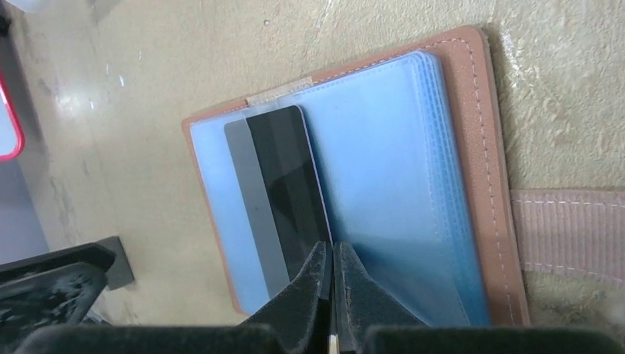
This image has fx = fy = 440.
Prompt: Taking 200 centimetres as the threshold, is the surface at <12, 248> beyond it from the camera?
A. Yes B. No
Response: B. No

